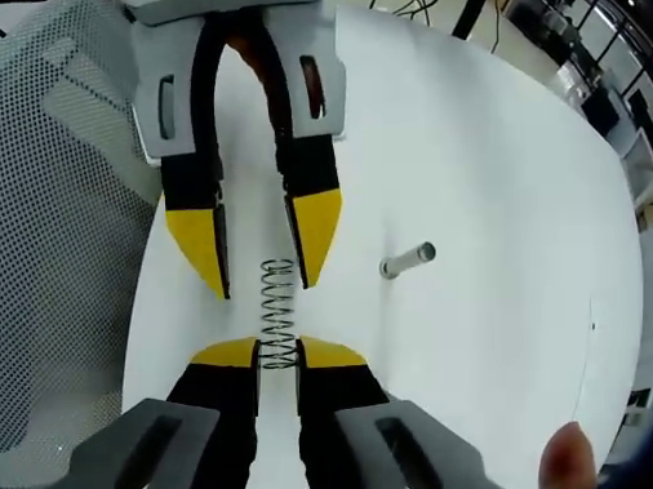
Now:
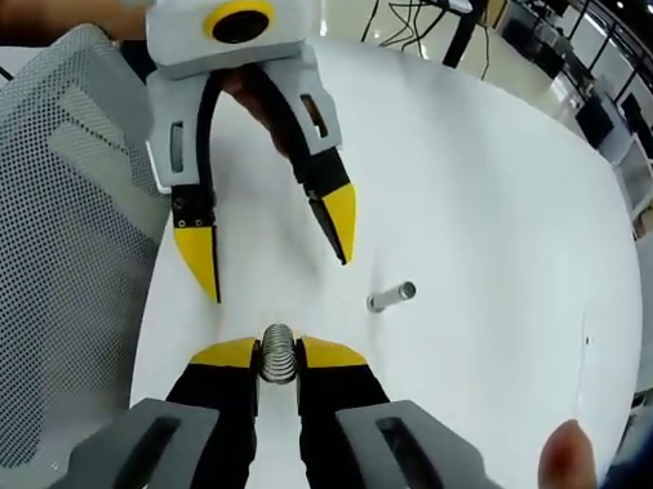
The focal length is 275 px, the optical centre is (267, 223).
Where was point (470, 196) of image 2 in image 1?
[481, 168]
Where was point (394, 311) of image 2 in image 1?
[407, 279]
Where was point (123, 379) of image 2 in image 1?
[120, 353]
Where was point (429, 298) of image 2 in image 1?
[440, 270]
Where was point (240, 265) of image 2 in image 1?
[245, 227]
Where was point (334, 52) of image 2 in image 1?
[346, 13]
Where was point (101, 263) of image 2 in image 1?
[96, 229]
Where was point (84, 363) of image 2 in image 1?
[79, 337]
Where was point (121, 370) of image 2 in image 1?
[119, 344]
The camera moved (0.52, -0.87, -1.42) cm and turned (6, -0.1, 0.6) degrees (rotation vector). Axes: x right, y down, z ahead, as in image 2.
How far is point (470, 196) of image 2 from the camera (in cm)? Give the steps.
Match in image 1: (481, 168)
Lens distortion: too large to triangulate
Estimated depth ≈ 24.8 cm
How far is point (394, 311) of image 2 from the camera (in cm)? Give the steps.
Match in image 1: (407, 279)
Lens distortion: too large to triangulate
Estimated depth ≈ 20.0 cm
